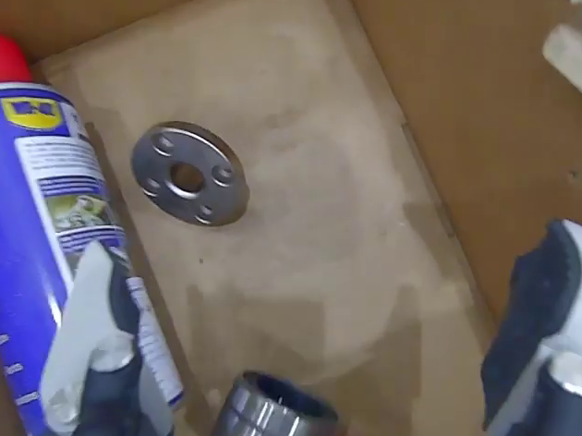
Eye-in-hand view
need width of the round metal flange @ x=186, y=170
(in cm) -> approx. 6.0 cm
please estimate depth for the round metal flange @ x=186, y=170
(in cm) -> approx. 21.6 cm
